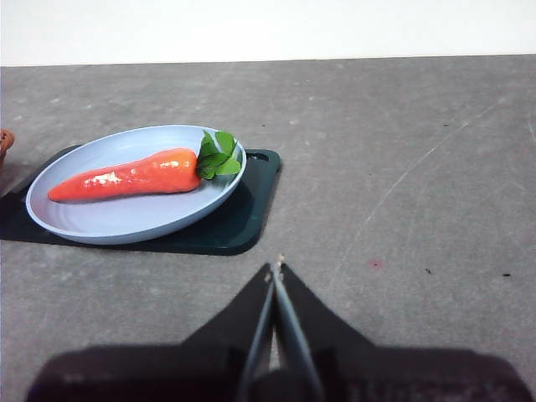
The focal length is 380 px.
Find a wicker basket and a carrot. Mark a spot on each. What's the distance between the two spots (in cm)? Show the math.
Wicker basket: pixel (6, 137), depth ≈ 36.5 cm
Carrot: pixel (170, 171), depth ≈ 34.0 cm
Difference across the image ≈ 16.8 cm
Depth difference = 36.5 - 34.0 = 2.5 cm
Distance = √(difference across the image² + depth difference²) = √(16.8² + 2.5²) = 17.0 cm
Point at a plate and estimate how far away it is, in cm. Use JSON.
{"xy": [138, 218], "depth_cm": 33.6}
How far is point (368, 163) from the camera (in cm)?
39.8
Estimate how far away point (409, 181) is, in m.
0.364
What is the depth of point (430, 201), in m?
0.337
